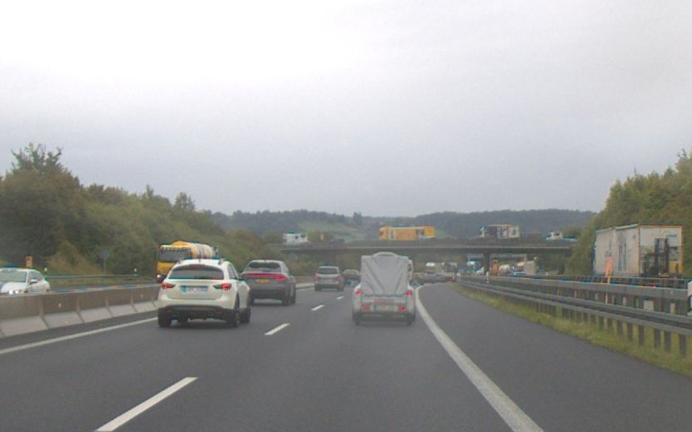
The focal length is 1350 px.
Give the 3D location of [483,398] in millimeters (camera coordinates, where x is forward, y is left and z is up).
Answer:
(16076, -1657, -2096)

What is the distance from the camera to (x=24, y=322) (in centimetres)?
2823

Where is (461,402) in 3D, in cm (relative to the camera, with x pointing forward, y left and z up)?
(1493, -129, -199)

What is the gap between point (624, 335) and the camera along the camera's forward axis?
29314 mm

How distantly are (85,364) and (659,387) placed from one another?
843 cm

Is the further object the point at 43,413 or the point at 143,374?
the point at 143,374

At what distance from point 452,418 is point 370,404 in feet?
5.98

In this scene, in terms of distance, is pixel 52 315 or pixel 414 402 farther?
pixel 52 315

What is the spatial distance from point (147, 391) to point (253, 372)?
3372mm

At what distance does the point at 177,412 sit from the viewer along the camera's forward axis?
1404 cm

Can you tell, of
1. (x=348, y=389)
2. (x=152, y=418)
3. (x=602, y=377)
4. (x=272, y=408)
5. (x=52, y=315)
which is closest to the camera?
(x=152, y=418)

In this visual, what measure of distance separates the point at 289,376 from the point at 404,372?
1.77 meters

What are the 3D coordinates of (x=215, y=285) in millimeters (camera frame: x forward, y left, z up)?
(32362, 3123, -1587)

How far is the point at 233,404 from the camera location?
14866 millimetres

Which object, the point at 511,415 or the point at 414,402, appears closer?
the point at 511,415

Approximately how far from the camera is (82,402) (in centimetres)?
1481

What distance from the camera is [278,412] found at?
14.1m

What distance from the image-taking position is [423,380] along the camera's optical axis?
1810 centimetres

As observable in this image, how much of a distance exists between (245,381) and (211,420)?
4515mm

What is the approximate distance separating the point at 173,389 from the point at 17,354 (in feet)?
24.4

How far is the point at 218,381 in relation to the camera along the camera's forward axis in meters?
17.3

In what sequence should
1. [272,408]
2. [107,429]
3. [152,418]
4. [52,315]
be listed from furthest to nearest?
1. [52,315]
2. [272,408]
3. [152,418]
4. [107,429]

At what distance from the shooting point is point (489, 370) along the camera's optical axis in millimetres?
20086
